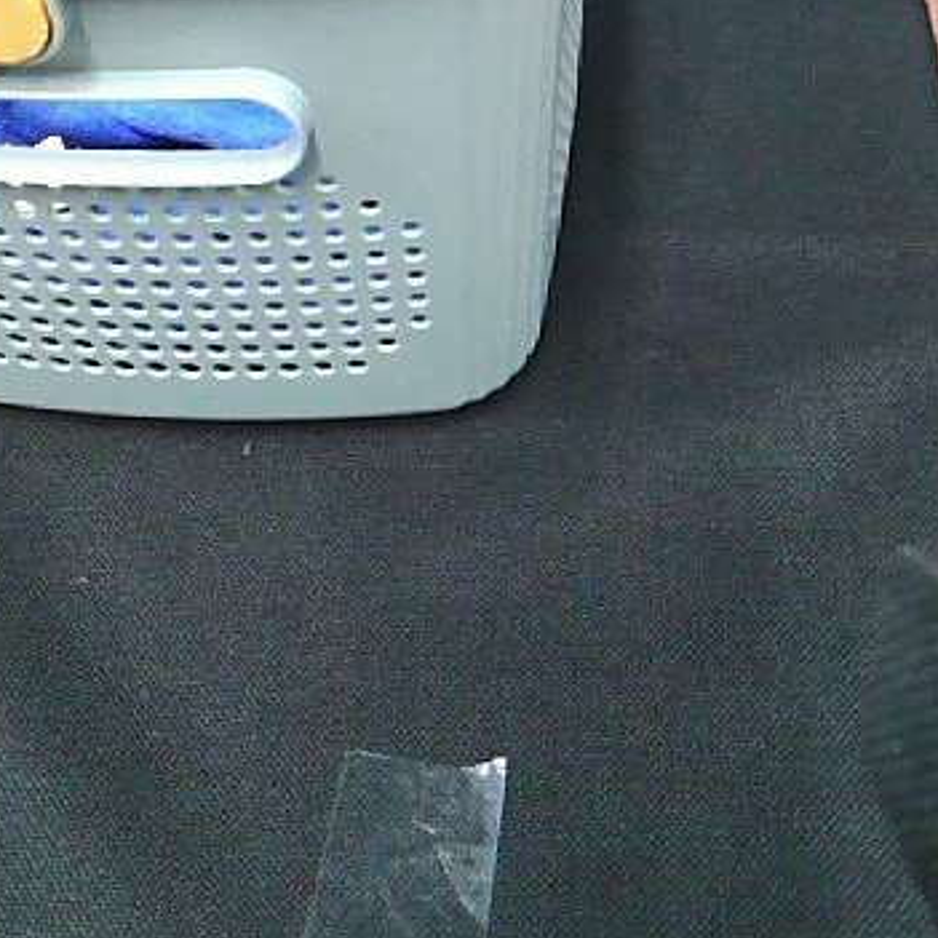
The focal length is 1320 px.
(1) Whether the perforated grey basket at (359, 271) is to the gripper's right. Reply YES or NO.
Solution: NO.
(2) Along the approach axis only, how far from the fingertips to the perforated grey basket at (359, 271)?
Solution: Around 0.233 m.
